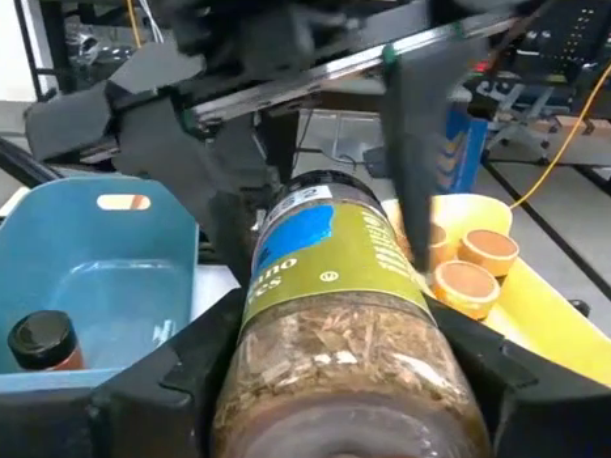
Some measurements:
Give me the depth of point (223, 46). 137 mm.
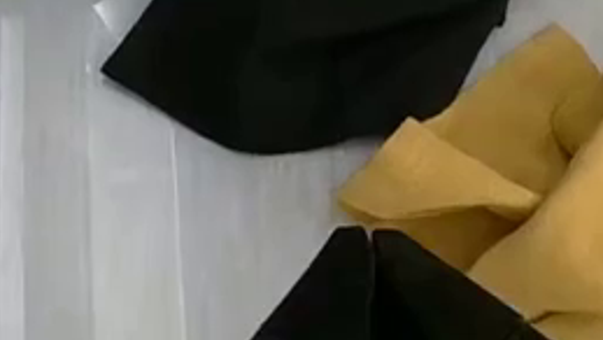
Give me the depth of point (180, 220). 298 mm.
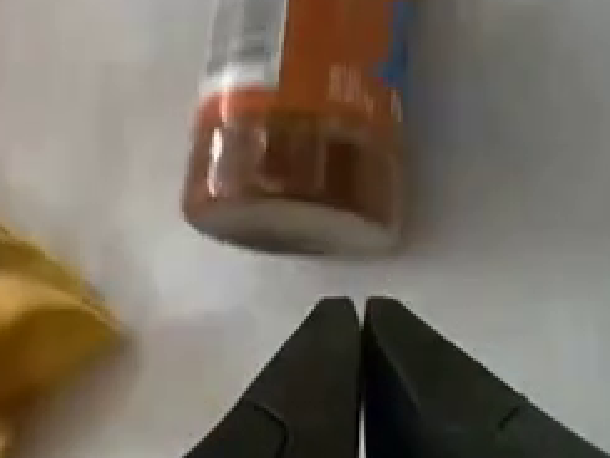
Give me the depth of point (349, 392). 76 mm.
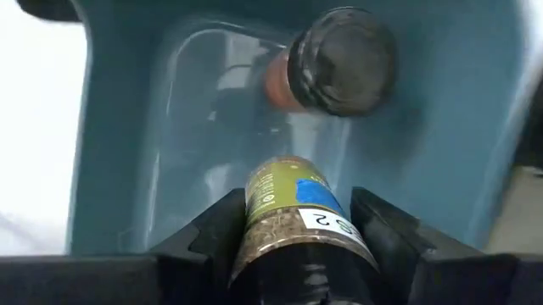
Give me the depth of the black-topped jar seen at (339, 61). 116 mm.
